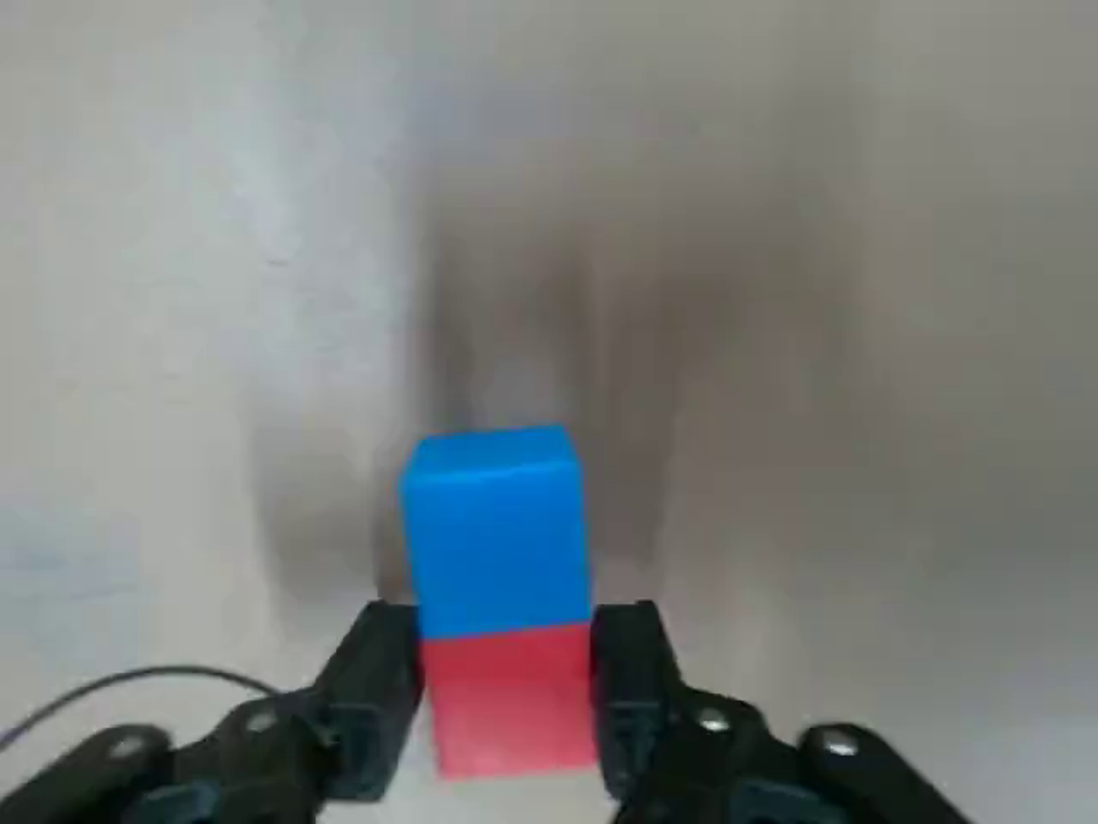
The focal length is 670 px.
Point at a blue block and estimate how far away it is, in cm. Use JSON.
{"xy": [498, 541], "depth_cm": 13.1}
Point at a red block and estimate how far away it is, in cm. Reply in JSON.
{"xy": [512, 714], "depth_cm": 13.8}
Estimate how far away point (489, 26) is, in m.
0.136
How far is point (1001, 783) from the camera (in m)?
0.206
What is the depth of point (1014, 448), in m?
0.174
